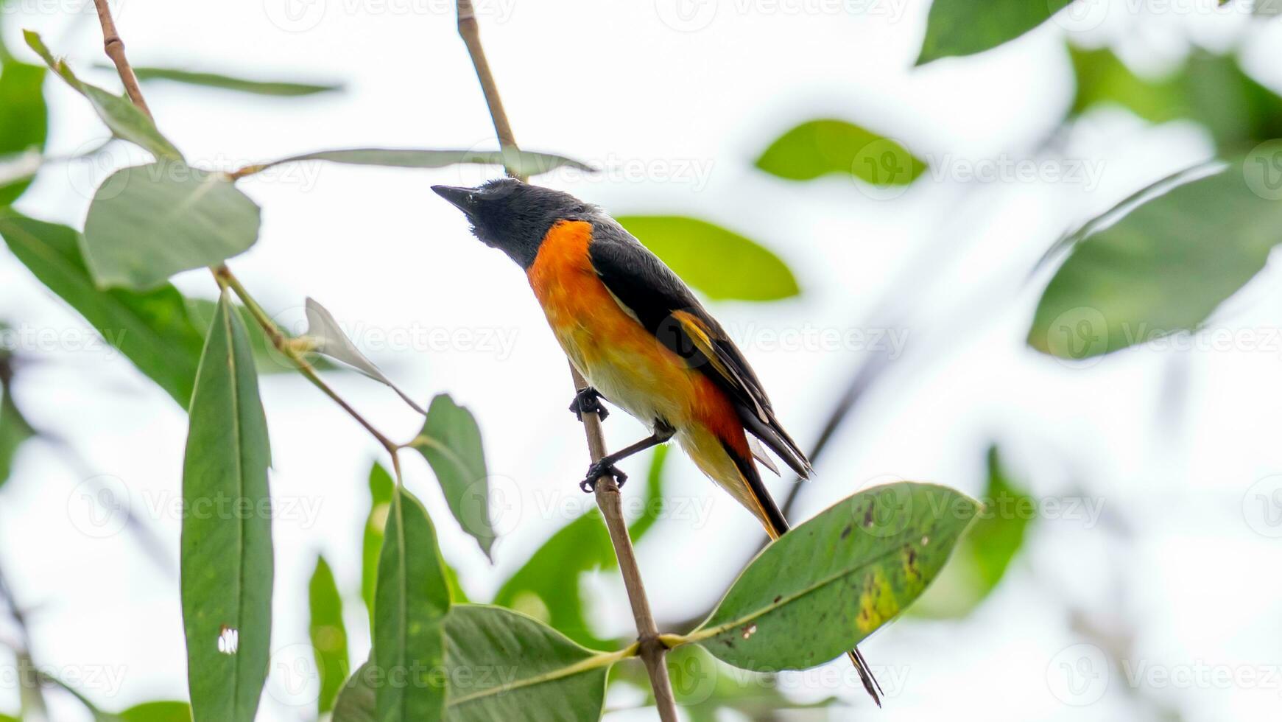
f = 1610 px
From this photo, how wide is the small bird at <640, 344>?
approximately 3.7 cm
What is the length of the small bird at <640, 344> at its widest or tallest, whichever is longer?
approximately 14.5 cm
